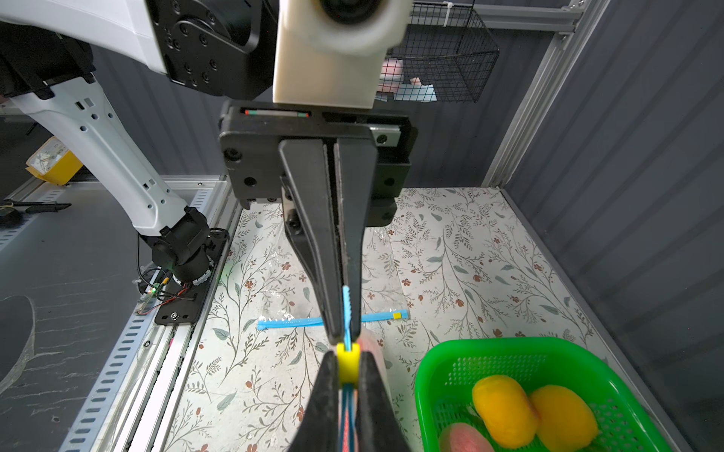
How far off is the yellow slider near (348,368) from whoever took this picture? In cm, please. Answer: 8 cm
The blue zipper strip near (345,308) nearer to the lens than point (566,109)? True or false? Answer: True
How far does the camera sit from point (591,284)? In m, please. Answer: 0.50 m
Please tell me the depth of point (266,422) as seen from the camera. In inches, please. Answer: 14 in
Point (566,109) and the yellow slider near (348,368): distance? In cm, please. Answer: 72 cm
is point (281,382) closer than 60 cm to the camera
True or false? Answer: True
